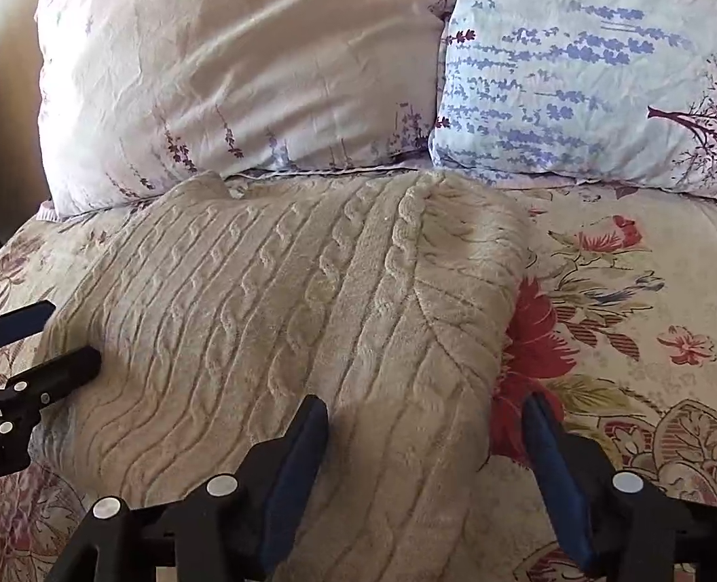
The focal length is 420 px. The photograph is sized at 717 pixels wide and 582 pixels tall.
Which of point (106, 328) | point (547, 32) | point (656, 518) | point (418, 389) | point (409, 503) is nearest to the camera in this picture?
point (656, 518)

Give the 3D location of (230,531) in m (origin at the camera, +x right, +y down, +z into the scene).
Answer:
(-0.026, 0.045, 0.068)

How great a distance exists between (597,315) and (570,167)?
11.9 cm

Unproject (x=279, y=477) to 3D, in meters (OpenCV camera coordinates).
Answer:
(-0.018, 0.039, 0.081)

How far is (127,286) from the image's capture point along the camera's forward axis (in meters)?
0.189

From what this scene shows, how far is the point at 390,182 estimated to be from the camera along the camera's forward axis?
0.208m

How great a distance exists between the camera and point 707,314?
0.153 meters

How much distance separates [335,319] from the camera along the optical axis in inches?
5.72

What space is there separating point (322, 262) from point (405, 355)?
0.061 metres

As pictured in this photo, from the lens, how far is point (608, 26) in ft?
0.603

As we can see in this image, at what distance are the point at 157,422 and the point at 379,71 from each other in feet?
0.871

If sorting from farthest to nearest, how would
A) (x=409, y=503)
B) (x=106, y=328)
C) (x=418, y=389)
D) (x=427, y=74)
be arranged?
(x=427, y=74) > (x=106, y=328) > (x=418, y=389) > (x=409, y=503)

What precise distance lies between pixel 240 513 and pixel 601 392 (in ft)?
0.464

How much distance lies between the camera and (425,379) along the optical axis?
112 millimetres

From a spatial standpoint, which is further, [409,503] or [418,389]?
[418,389]

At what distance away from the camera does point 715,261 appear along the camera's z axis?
0.176 metres

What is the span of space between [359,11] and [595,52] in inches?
6.59

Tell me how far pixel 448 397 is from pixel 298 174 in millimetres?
280

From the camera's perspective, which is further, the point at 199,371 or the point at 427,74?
the point at 427,74

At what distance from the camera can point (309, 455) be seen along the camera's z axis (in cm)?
9.7

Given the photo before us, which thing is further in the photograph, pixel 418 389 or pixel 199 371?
pixel 199 371

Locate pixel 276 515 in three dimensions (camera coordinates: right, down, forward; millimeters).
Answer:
(-18, 44, 74)

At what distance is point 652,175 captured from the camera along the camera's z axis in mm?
216
